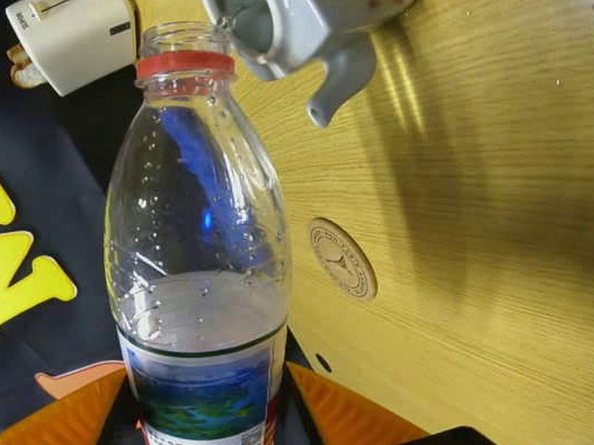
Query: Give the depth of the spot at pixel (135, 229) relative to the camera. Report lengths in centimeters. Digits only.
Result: 8.2
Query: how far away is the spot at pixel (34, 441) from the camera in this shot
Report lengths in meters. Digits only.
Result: 0.061
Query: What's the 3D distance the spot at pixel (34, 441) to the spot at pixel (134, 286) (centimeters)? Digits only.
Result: 6.1
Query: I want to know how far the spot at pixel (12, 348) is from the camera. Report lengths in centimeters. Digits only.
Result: 50.5
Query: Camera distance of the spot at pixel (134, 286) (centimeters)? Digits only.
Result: 8.4
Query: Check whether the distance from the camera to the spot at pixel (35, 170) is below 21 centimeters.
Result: No
